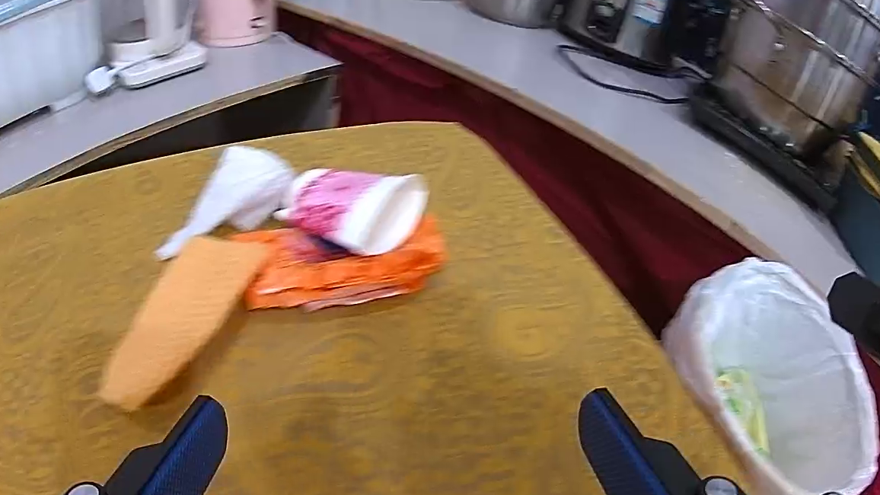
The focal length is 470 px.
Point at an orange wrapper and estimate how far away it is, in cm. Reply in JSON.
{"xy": [352, 271], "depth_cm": 30.9}
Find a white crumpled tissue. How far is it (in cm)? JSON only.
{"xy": [238, 195], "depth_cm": 32.4}
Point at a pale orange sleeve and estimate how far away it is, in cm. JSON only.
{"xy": [177, 332], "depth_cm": 24.3}
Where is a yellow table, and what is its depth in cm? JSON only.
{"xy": [398, 378], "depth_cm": 27.6}
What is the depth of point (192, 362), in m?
0.262
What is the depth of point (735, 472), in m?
0.237
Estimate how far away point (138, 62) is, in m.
0.571
